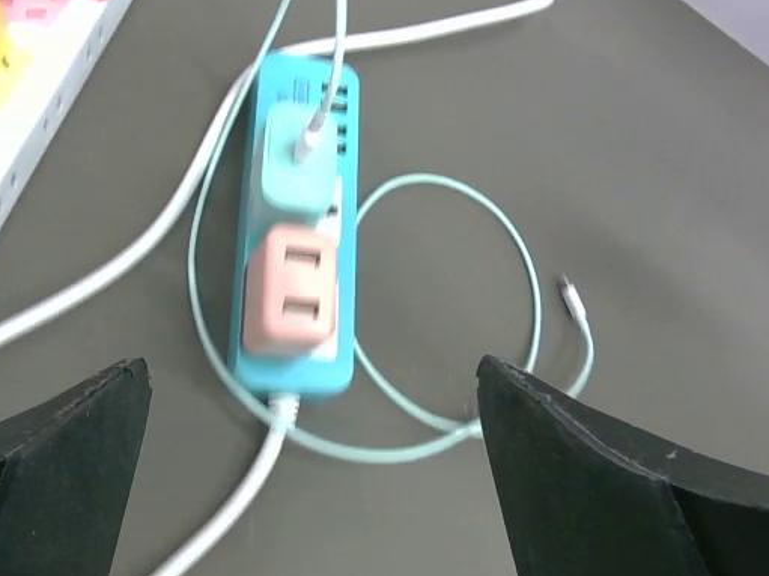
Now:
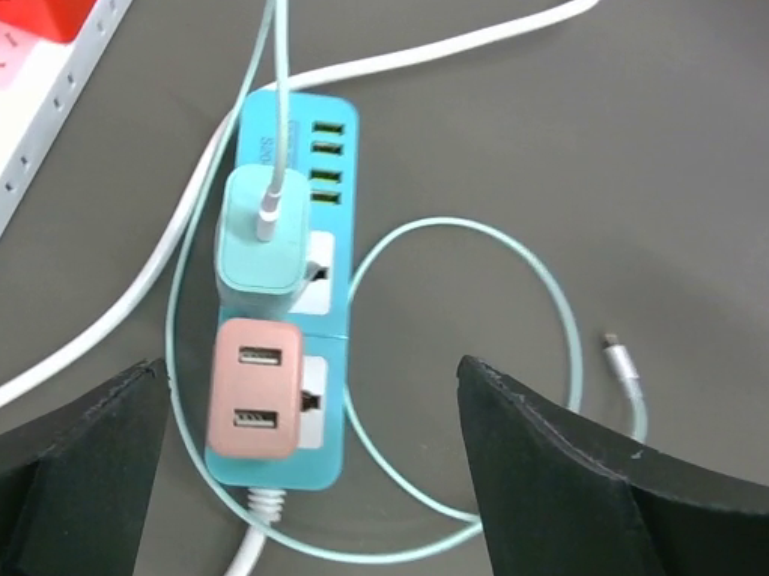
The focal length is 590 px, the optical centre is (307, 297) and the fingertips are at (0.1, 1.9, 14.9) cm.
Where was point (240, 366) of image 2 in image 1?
[285, 265]
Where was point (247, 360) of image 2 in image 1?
[290, 262]
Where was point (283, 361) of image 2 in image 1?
[321, 265]
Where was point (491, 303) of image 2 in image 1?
[467, 250]
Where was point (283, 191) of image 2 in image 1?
[326, 120]
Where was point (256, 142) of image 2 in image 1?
[272, 96]
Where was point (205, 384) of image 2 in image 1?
[225, 308]
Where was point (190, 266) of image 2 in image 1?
[208, 207]
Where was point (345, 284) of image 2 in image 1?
[352, 222]
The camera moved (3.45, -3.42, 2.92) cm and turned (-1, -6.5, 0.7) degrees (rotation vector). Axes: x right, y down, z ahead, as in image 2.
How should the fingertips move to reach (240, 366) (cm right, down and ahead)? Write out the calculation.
Same point in image 1: (285, 265)
Lens distortion: small
With the camera's turn undone = (285, 265) rotated by (1, 6.5, -0.7) degrees = (352, 254)
Shift in x = 352 - 240 = 112 px
Pixels from centre = 352 - 307 = 45 px
Depth = (focal length × move right - pixels from centre × move ahead) / shift = (590 × 3.45 - 45 × 2.92) / 112 = (2035.5 - 131.4) / 112 = 1904.1 / 112 = 17.0 cm
Right of the camera = (x - centre x) × depth / focal length = (240 - 307) × 17.0 / 590 = -1.9 cm
Down from the camera = (y - centre y) × depth / focal length = (366 - 297) × 17.0 / 590 = 2.0 cm
Offset = (right, down, depth) - fingertips = (-1.9, 2.0, 17.0) - (0.1, 1.9, 14.9) = (-2.0, 0.1, 2.1) cm
Is that point where the fingertips would close? maybe
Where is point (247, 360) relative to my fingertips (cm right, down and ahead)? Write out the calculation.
Same point in image 1: (290, 262)
Lens distortion: small
With the camera's turn undone = (290, 262) rotated by (1, 6.5, -0.7) degrees = (357, 251)
Shift in x = 357 - 247 = 110 px
Pixels from centre = 357 - 307 = 50 px
Depth = (focal length × move right - pixels from centre × move ahead) / shift = (590 × 3.45 - 50 × 2.92) / 110 = (2035.5 - 146) / 110 = 1889.5 / 110 = 17.2 cm
Right of the camera = (x - centre x) × depth / focal length = (247 - 307) × 17.2 / 590 = -1.7 cm
Down from the camera = (y - centre y) × depth / focal length = (360 - 297) × 17.2 / 590 = 1.8 cm
Offset = (right, down, depth) - fingertips = (-1.7, 1.8, 17.2) - (0.1, 1.9, 14.9) = (-1.8, -0.1, 2.3) cm
Is that point where the fingertips would close? no
